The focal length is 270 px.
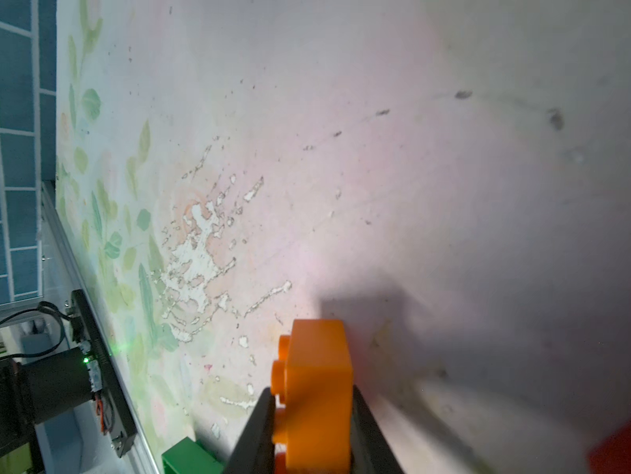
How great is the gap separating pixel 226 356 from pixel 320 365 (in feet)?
0.339

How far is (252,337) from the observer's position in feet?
0.456

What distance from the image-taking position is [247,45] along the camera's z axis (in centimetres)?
12.0

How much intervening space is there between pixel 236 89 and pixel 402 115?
0.083m

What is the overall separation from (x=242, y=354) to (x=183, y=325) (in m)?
0.065

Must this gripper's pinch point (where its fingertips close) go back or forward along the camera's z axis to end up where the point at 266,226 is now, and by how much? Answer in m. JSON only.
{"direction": "forward", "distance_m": 0.031}

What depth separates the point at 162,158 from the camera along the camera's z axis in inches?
6.89

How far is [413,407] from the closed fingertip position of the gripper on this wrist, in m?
0.037

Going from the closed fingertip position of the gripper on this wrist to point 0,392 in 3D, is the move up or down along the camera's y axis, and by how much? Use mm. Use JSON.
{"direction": "down", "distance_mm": 81}

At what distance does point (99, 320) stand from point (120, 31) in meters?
0.287

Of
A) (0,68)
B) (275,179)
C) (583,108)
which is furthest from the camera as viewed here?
(0,68)

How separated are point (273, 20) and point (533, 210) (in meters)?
0.112

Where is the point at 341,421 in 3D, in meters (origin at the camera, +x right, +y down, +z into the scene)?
(0.007, 0.049, 0.075)

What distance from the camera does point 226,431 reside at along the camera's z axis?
16.3cm

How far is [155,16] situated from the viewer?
0.162 m

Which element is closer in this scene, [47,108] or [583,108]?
[583,108]

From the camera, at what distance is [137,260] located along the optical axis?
0.716 feet

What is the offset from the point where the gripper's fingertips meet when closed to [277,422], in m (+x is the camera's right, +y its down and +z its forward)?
(-0.008, -0.002, -0.015)

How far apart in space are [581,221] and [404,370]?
0.204 feet

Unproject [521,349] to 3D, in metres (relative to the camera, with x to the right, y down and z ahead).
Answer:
(0.055, 0.028, 0.073)

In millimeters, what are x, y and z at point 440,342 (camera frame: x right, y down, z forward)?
(39, 31, 84)

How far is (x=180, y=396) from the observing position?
0.199m

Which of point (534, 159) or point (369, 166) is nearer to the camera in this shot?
point (534, 159)

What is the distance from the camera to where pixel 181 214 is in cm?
16.8

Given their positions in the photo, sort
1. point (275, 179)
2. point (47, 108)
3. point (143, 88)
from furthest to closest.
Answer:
point (47, 108)
point (143, 88)
point (275, 179)

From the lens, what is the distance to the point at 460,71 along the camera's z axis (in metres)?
0.076

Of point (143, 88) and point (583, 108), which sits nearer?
point (583, 108)
